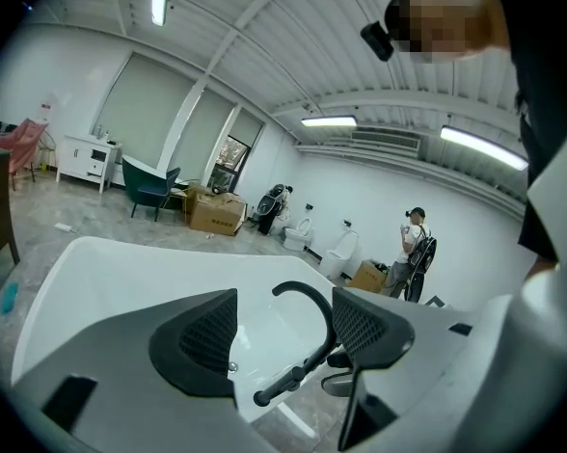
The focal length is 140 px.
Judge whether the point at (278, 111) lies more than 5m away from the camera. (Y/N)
N
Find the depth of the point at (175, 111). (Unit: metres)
2.02m
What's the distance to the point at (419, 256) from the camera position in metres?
1.28m
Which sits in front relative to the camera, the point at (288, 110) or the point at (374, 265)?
the point at (374, 265)
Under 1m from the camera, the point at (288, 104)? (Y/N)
N
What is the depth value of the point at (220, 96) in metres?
2.38m
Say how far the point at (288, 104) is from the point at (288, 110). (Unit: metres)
0.21m
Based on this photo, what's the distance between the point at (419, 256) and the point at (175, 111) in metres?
4.63m
